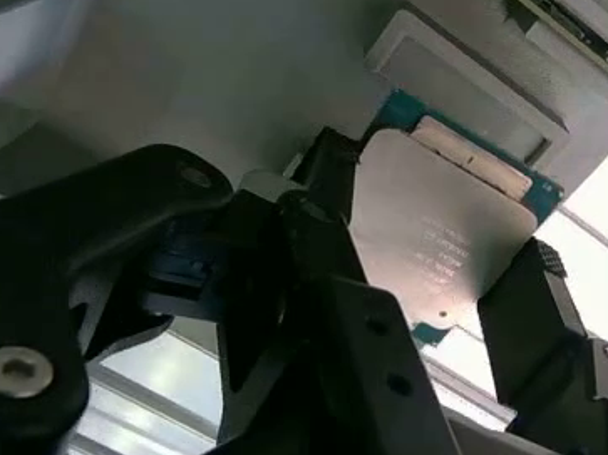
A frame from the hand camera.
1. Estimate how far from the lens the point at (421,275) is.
Around 15.3 centimeters.
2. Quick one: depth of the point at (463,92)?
17.1 centimeters, roughly.
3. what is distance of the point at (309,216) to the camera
11.3 centimeters.
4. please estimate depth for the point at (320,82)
Maybe 18.6 centimeters.
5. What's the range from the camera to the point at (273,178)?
That's 13.2 centimeters.
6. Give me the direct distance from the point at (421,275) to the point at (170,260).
About 6.8 centimeters apart.
